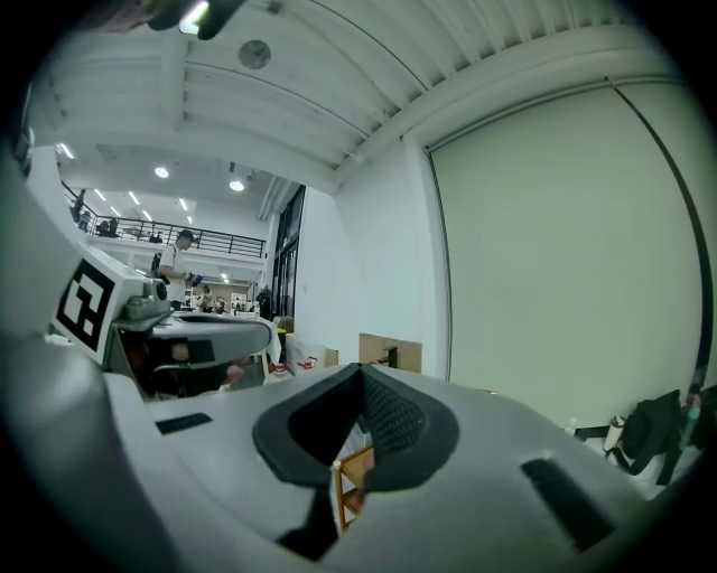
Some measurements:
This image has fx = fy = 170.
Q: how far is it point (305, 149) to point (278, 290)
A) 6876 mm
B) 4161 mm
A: B)
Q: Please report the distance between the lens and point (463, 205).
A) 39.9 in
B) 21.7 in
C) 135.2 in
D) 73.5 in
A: A)
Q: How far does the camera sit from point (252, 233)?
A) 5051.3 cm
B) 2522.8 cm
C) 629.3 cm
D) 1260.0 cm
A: C)
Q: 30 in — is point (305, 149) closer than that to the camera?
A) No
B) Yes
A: A)
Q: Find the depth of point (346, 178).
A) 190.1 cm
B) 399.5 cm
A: A)
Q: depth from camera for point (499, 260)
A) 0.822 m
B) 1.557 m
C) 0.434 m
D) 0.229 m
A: A)
